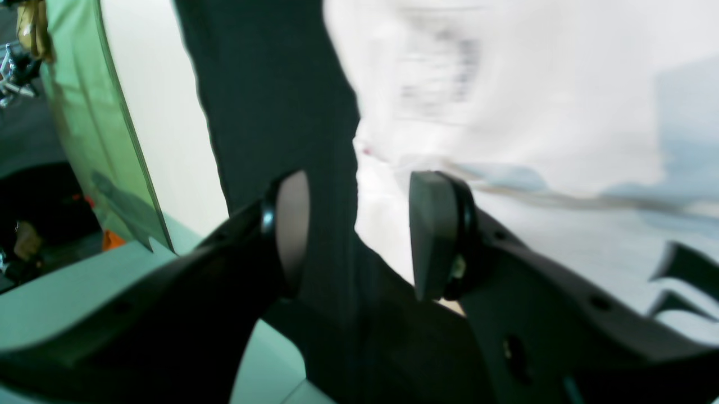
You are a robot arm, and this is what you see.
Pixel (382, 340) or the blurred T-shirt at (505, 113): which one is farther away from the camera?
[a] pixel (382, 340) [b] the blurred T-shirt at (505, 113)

[a]

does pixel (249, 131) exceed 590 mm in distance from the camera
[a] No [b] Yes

[a]

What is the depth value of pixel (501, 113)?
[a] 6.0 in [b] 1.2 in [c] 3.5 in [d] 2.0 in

[a]

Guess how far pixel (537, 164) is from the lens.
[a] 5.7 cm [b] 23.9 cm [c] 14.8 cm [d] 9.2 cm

[c]

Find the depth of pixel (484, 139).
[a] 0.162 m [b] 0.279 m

[a]

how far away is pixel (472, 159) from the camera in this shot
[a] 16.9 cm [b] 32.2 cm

[a]

